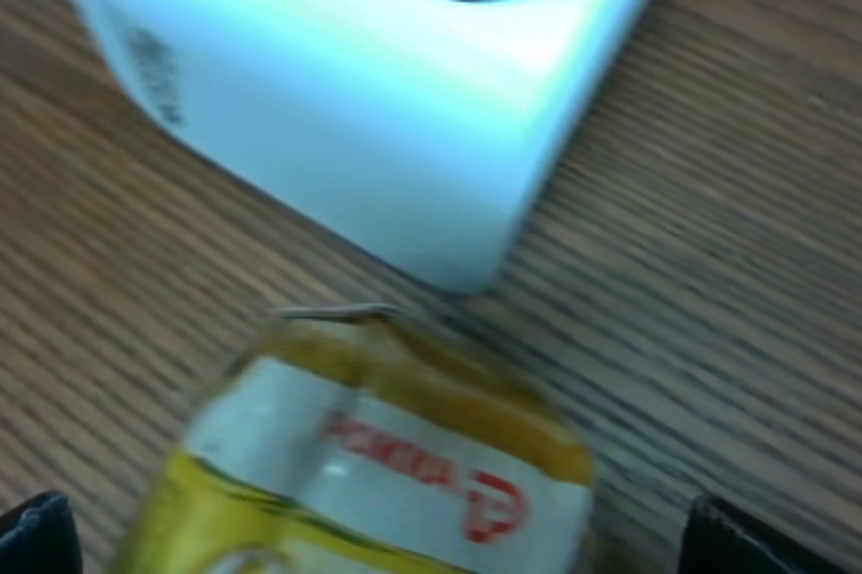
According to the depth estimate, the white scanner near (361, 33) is 9.6 cm from the camera.
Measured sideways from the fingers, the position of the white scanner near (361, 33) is 0.2 cm to the left.
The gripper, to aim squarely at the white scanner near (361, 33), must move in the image up.
